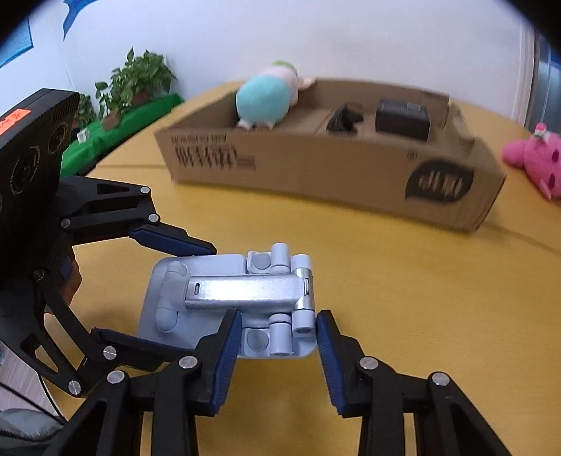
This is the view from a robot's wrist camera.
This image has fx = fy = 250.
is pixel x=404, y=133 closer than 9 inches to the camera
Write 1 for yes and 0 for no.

0

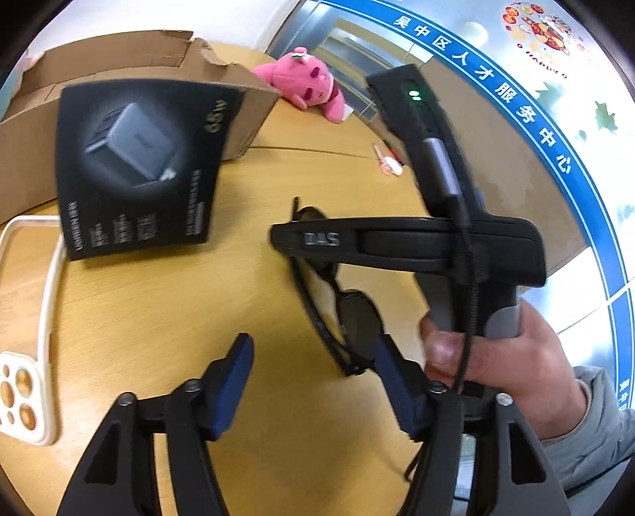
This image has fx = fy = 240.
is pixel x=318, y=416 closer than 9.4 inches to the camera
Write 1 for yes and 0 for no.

1

